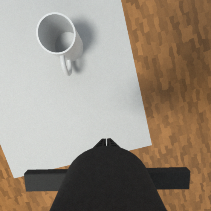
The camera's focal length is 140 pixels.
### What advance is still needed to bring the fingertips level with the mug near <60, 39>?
That'd be 18.4 cm.

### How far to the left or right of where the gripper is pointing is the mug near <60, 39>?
10.7 cm to the left, approximately.

